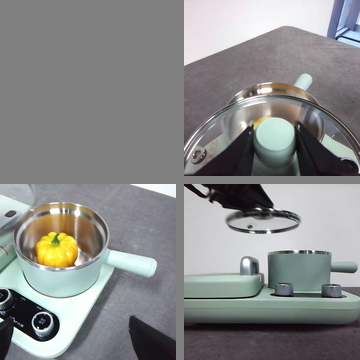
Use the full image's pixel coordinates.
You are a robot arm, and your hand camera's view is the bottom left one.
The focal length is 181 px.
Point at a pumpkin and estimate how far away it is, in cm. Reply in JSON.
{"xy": [56, 249], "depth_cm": 32.2}
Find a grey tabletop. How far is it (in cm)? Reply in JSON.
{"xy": [164, 304], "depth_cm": 38.1}
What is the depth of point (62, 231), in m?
0.367
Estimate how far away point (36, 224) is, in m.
0.337
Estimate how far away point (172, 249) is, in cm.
47.0
